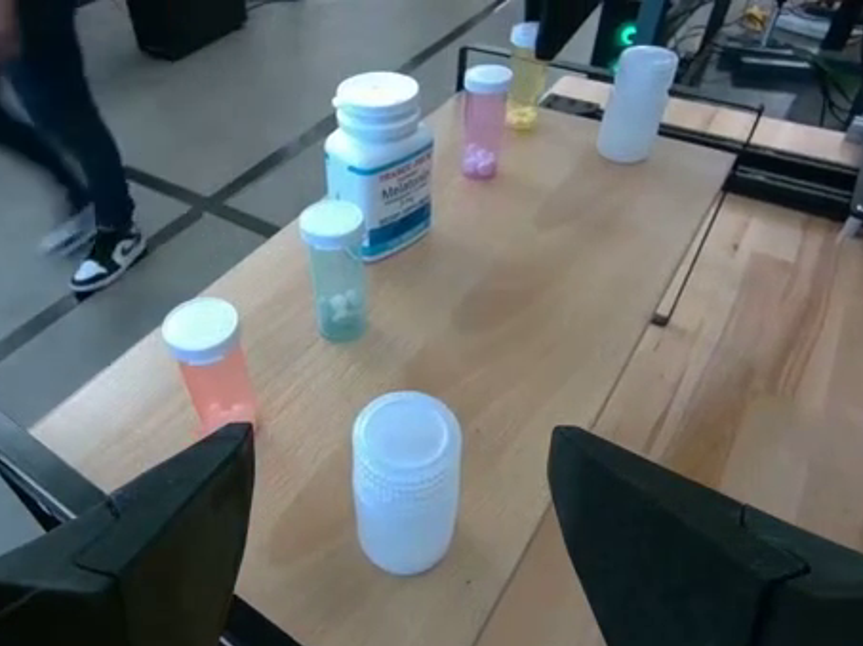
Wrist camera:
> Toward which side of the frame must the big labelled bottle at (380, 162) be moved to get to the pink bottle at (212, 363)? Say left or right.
Left
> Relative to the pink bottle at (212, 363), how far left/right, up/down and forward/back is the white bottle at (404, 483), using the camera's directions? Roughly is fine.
0.06 m right, 0.03 m down, 0.04 m back
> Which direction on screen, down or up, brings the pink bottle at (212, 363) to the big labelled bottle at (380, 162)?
Up
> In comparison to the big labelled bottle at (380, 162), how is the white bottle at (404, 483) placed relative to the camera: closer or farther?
Closer
